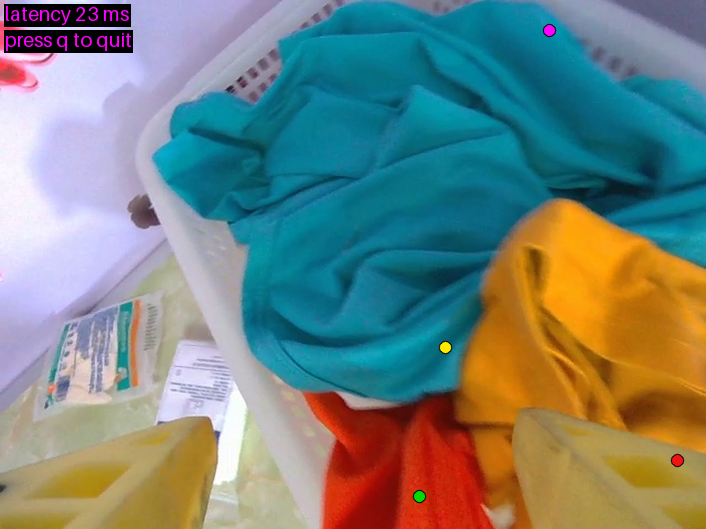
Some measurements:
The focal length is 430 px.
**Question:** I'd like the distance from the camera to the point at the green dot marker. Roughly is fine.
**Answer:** That's 143 millimetres.

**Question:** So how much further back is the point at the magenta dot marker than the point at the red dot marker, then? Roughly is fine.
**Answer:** 146 millimetres, approximately.

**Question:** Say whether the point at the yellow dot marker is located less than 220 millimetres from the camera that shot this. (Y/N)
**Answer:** Y.

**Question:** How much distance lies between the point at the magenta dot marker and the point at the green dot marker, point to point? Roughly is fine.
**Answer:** About 222 millimetres apart.

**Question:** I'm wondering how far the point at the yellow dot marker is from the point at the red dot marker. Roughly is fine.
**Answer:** approx 106 millimetres

